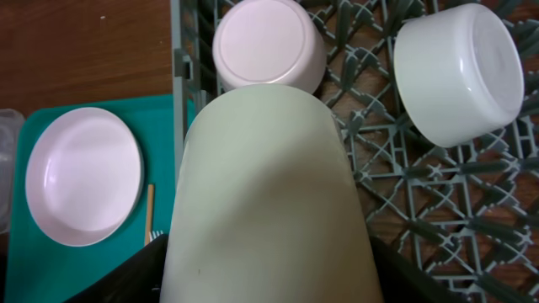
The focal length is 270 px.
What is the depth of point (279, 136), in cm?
8.1
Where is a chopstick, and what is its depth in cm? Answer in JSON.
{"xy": [150, 185], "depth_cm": 35.7}
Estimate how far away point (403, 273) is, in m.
0.066
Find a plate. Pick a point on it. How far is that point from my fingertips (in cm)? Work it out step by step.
Where the fingertips would meet: pixel (266, 250), depth: about 9.5 cm
Plate: pixel (85, 162), depth: about 38.7 cm
Forward = object depth - fingertip depth = 38.7 - 9.5 = 29.2 cm
Right of the fingertips: about -25.9 cm
Down from the fingertips: about -1.7 cm
Straight-line distance = sqrt(forward^2 + right^2 + down^2) = sqrt(29.2^2 + (-25.9)^2 + (-1.7)^2) = 39.1 cm
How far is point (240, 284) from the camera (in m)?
0.061
